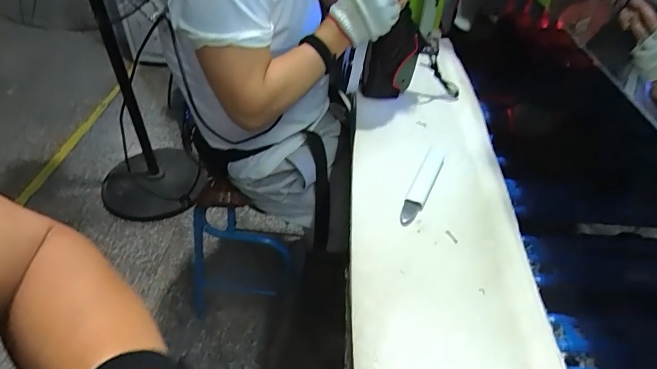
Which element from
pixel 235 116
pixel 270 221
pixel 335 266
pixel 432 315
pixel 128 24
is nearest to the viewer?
pixel 432 315

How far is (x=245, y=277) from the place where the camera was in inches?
54.13

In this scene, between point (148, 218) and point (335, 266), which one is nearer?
point (335, 266)

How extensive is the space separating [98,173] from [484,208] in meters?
1.584

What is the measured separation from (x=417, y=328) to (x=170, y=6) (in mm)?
550

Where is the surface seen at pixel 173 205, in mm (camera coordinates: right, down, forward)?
(-568, 76, 1500)

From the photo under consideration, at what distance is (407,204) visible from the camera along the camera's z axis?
59.4cm

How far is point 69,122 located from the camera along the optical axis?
6.386 feet

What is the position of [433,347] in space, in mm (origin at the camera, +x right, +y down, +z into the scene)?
(116, 180, 451)

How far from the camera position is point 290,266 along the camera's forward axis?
131.8 centimetres

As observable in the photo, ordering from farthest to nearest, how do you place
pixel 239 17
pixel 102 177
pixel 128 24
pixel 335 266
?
pixel 128 24, pixel 102 177, pixel 335 266, pixel 239 17

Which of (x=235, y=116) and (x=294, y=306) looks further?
(x=294, y=306)

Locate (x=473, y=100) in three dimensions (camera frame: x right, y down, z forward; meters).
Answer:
(0.290, -0.168, 0.815)

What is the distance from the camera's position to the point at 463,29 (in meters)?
1.036

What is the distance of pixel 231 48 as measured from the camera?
598 mm

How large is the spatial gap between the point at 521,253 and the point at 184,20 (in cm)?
56.4

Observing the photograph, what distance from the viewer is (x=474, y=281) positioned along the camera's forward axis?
51.3 cm

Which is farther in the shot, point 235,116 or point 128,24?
point 128,24

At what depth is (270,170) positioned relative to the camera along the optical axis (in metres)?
0.842

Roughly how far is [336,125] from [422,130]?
226mm

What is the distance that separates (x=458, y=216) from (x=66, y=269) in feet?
1.556

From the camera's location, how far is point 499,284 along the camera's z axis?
50.8 centimetres

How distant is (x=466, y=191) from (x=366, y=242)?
185 millimetres
